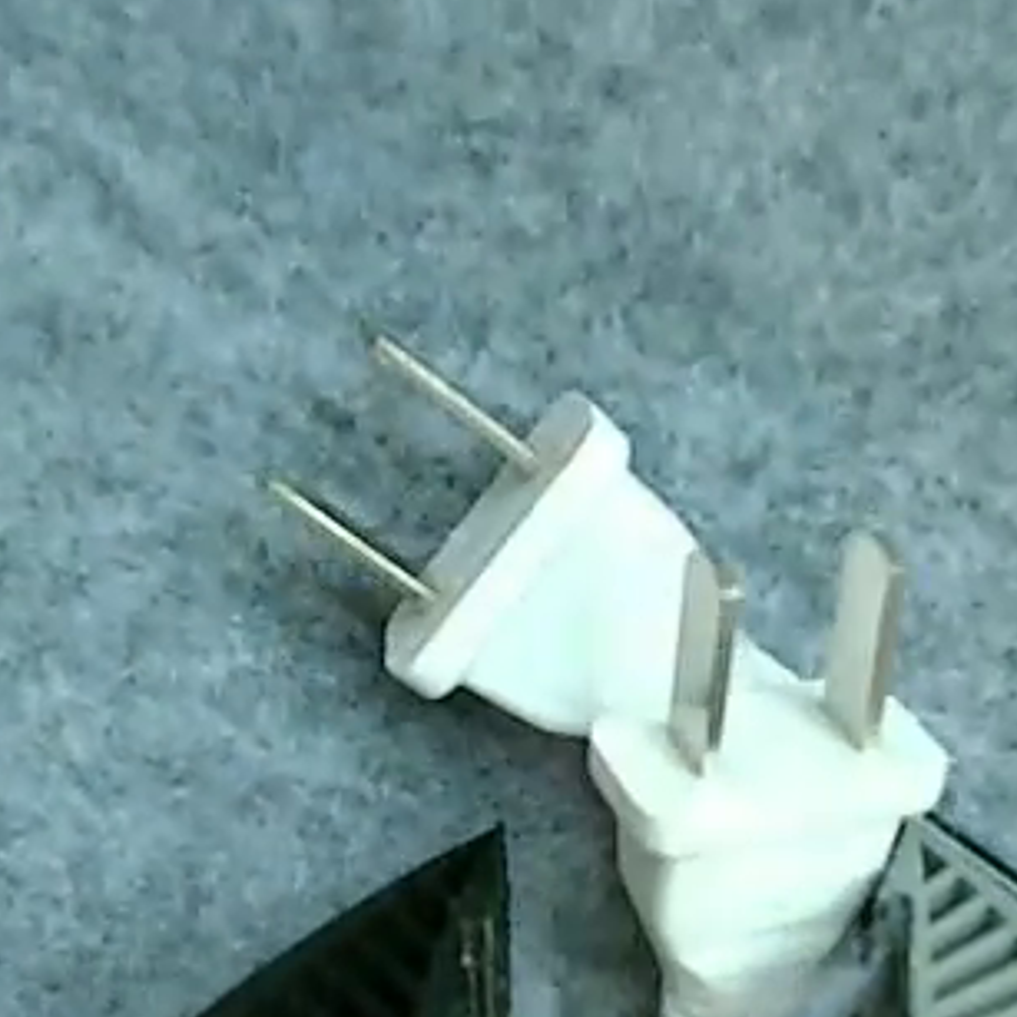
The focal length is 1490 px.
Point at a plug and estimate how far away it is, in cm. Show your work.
Location: (760, 800)
Endpoints: (620, 867), (935, 802)
Size in pixels = √((935 − 620)² + (867 − 802)²) = 322 px
Physical size ≈ 2.5 cm
Depth = focal length × physical size ÷ size in pixels = 1490 × 2.5 ÷ 322 = 11.6 cm
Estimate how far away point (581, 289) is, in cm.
11.6
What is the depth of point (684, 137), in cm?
11.3
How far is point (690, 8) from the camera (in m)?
0.111
